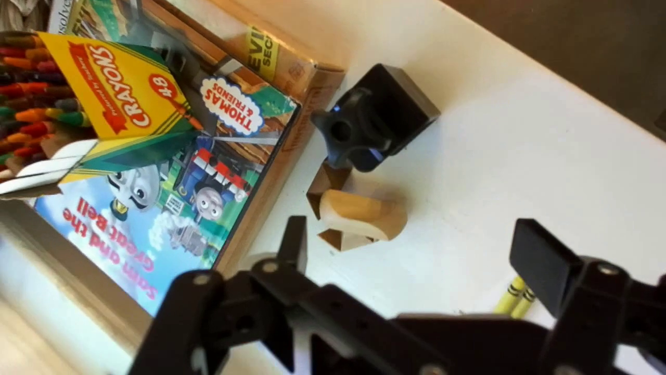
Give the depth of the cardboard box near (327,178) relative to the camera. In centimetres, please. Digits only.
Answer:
31.5
